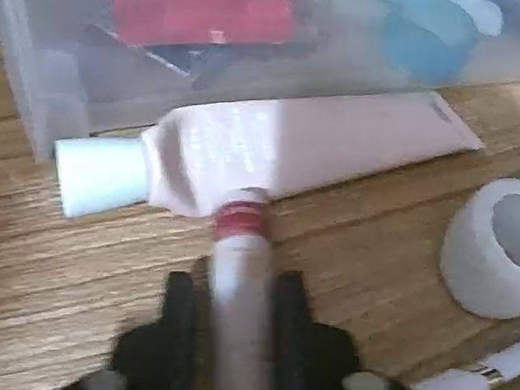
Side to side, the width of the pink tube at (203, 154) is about 0.031 m.
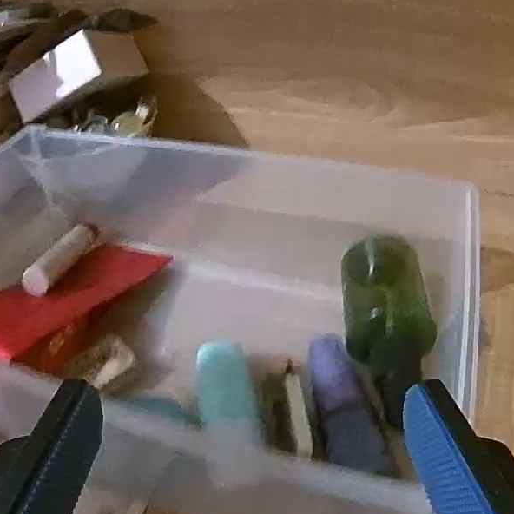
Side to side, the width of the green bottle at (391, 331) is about 0.040 m.
